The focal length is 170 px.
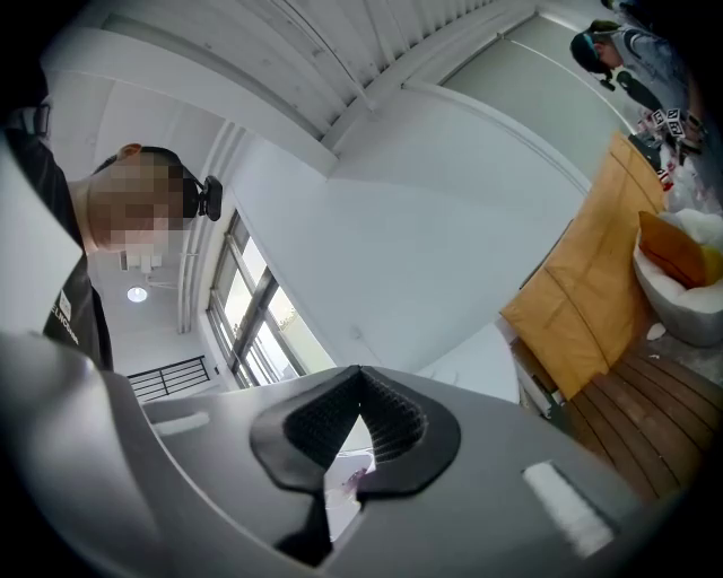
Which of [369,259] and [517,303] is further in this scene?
[369,259]

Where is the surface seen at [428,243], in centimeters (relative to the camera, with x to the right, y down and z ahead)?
(41.1, -27.0, 103.7)

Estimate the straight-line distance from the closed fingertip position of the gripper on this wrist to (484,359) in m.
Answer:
0.72

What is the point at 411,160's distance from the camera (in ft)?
3.37

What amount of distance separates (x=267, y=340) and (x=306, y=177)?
2.37 meters

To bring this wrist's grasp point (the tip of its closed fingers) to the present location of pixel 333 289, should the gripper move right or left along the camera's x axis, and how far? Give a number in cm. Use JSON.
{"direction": "left", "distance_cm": 23.7}

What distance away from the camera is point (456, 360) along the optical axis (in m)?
0.76

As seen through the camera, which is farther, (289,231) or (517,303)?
(289,231)

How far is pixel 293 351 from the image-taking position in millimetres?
2183

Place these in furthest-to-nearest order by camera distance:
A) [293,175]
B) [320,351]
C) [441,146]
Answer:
[320,351], [293,175], [441,146]

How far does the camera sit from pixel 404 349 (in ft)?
3.78

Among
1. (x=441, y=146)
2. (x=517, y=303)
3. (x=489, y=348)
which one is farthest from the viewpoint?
(x=441, y=146)

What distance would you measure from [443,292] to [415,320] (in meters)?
0.26

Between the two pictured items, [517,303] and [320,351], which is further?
[320,351]

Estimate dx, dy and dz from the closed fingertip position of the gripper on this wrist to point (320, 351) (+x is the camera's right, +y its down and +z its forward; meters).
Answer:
(-0.525, 0.753, 1.875)

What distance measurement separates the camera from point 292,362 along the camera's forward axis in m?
2.09

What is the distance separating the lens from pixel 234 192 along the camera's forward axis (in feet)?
7.19

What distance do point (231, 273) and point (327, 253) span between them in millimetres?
2888

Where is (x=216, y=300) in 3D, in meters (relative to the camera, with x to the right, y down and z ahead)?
(-3.554, 0.368, 3.384)

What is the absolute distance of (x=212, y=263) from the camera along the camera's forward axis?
3087 millimetres

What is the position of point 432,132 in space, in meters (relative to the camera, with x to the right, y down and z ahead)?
(0.487, -1.096, 0.939)

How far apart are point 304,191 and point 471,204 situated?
1.40m

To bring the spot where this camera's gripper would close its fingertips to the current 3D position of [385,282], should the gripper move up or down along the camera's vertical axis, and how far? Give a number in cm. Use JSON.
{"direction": "up", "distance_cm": 7.3}

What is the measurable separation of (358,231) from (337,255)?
0.26m

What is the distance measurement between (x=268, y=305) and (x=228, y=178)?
7.875 ft

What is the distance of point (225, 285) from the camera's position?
3.16 metres

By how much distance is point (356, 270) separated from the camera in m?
1.27
